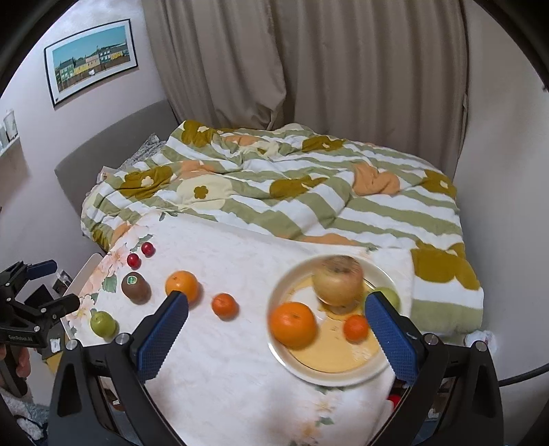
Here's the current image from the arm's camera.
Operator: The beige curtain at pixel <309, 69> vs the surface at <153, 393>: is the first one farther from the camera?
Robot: Yes
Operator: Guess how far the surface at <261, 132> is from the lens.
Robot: 124.9 centimetres
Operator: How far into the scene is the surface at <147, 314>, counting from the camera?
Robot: 31.3 centimetres
